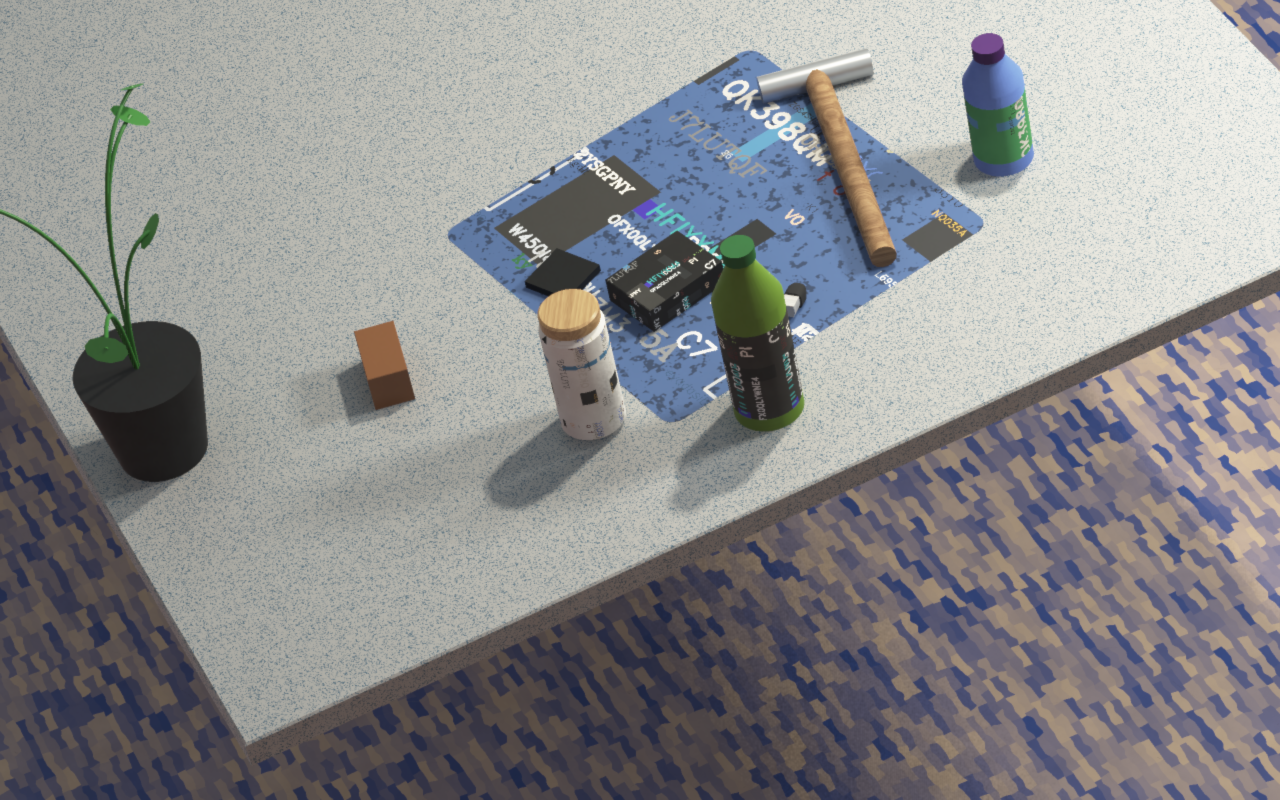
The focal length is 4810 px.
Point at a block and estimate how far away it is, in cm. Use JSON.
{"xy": [384, 365], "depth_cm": 439.4}
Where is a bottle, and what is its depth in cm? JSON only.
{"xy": [996, 109], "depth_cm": 444.4}
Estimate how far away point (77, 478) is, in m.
5.553
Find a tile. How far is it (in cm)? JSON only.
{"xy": [562, 273], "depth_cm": 449.1}
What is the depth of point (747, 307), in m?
4.210
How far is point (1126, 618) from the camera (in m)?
5.130
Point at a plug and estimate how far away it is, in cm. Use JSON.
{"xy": [795, 298], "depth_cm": 440.3}
